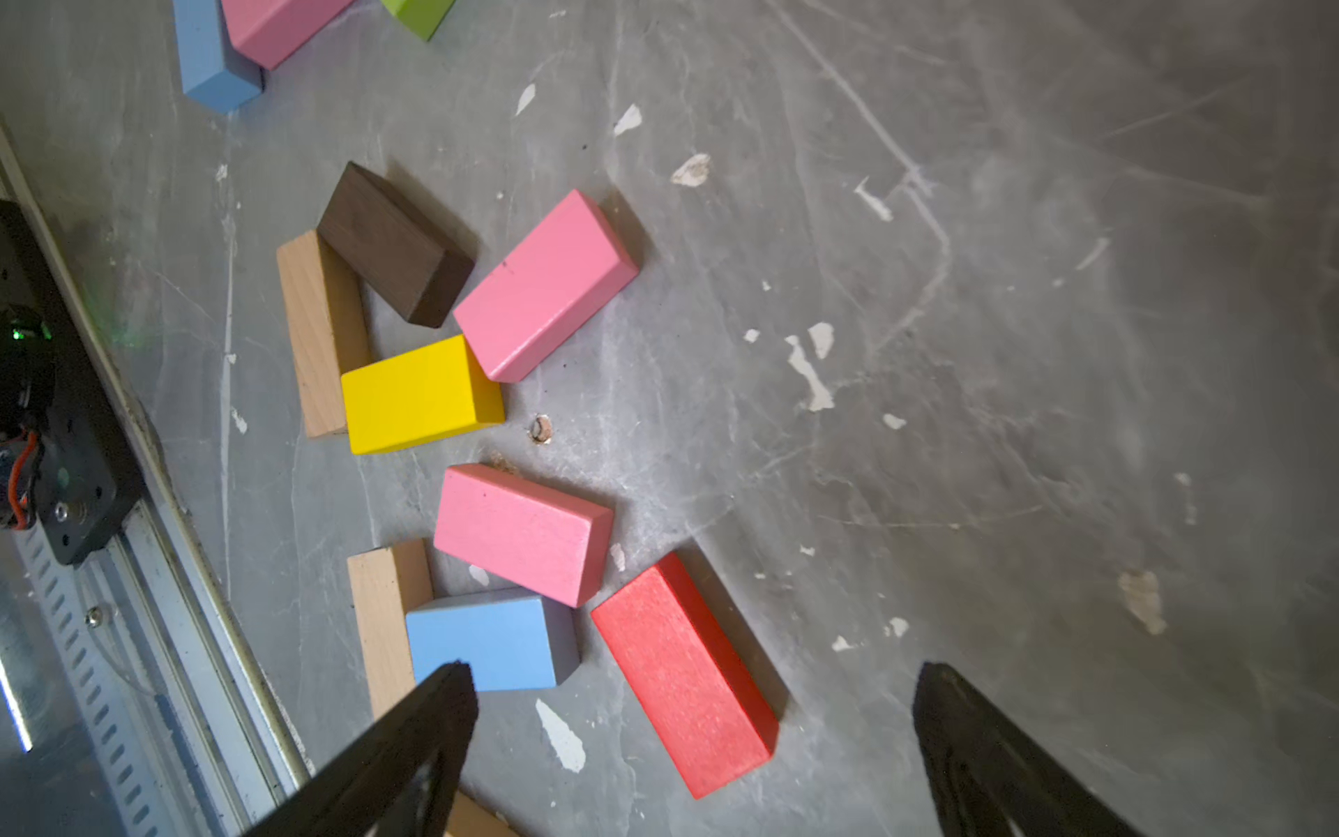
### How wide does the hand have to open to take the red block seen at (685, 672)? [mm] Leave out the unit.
33

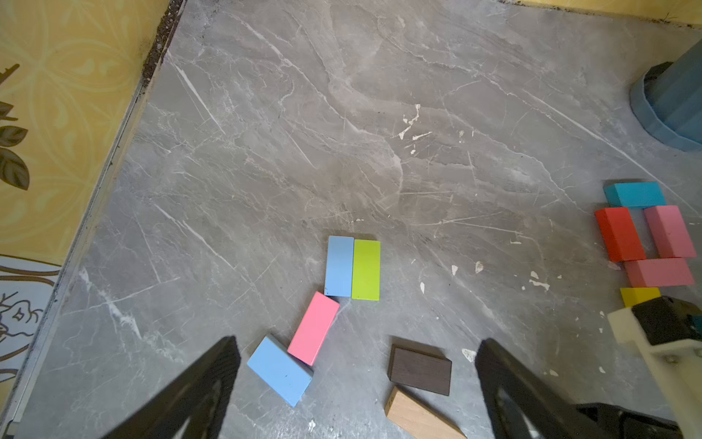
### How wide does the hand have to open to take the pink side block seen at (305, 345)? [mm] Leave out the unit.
28

